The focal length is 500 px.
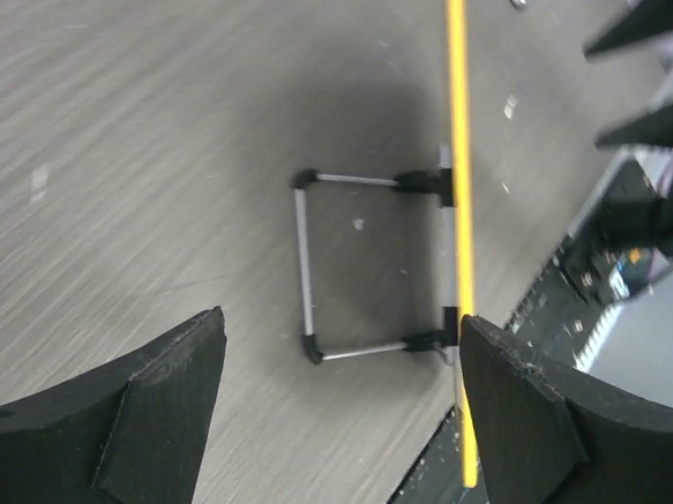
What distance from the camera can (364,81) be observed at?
0.45 meters

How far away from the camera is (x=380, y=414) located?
1.437 ft

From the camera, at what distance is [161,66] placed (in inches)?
14.56

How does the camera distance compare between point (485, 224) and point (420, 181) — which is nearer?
point (420, 181)

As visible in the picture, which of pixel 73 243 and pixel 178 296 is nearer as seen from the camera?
pixel 73 243

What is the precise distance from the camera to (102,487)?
0.247ft

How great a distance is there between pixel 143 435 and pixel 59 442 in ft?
0.09

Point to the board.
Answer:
[456, 211]

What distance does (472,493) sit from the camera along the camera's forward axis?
1.559 feet

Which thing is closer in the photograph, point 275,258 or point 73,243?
point 73,243

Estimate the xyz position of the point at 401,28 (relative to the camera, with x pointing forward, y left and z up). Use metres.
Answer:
(0.473, -0.062, 0.212)

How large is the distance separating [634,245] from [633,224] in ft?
0.08

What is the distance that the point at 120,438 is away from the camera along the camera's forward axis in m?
0.08

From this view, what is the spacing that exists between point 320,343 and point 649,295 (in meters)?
0.47

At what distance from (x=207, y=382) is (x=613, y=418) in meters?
0.10

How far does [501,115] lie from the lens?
0.53m

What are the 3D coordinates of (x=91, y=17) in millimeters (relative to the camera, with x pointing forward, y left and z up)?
(350, 170, 163)

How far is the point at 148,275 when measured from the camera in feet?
1.17
